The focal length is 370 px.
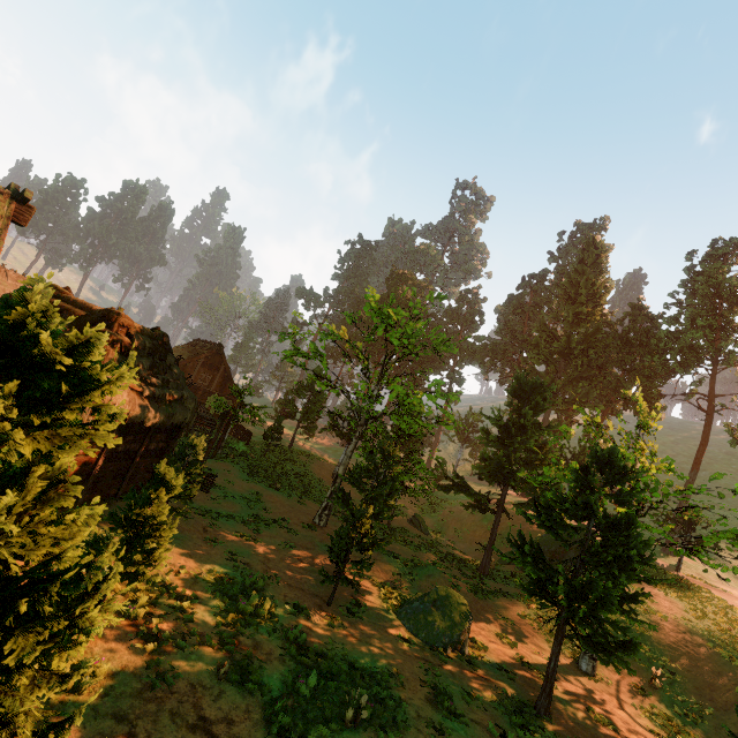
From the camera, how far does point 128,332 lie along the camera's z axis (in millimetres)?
13594

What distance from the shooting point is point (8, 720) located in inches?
104

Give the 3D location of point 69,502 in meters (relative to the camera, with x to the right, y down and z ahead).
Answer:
(-2.97, 1.32, 3.66)

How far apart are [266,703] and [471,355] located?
48.7 m

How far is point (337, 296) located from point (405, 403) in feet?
164

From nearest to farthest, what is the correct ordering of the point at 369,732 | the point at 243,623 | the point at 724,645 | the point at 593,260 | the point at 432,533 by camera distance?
the point at 369,732 → the point at 243,623 → the point at 724,645 → the point at 432,533 → the point at 593,260

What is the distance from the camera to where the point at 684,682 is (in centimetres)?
1584

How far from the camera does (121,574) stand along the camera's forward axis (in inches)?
328

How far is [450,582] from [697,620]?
43.8 ft

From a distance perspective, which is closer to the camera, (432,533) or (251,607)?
(251,607)

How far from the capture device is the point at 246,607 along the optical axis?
10625 mm

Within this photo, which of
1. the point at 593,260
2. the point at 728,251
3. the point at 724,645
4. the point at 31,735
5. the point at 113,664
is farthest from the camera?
the point at 593,260

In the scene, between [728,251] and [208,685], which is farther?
[728,251]

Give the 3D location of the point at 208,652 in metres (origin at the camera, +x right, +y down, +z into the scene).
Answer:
(-3.80, 6.69, 8.72)

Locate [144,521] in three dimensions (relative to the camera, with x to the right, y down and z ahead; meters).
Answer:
(-5.16, 3.51, 8.48)

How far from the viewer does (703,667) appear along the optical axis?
1630 centimetres

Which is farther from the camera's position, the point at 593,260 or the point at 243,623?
the point at 593,260

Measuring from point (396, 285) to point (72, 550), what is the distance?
189 ft

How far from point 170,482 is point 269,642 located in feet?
17.4

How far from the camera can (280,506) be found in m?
21.2

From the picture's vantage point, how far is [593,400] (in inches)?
1655

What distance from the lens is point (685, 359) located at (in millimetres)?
33219

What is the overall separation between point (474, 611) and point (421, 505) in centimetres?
1822
